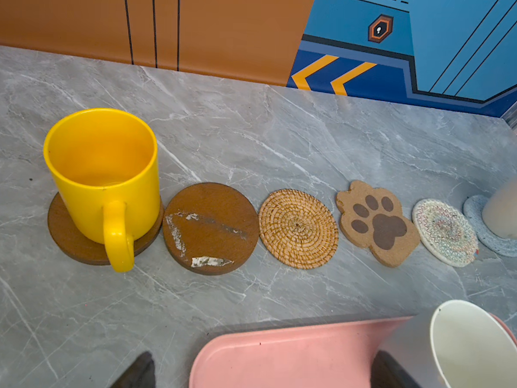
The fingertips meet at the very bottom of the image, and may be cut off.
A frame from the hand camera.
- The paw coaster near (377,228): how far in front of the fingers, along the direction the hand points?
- approx. 27.7 cm
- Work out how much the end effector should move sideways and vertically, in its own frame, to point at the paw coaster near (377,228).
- 15.8 cm right, 11.9 cm down
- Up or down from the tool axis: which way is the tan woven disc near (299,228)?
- down
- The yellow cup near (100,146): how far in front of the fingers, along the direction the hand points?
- approx. 20.6 cm
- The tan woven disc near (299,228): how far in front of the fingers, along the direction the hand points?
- approx. 25.2 cm
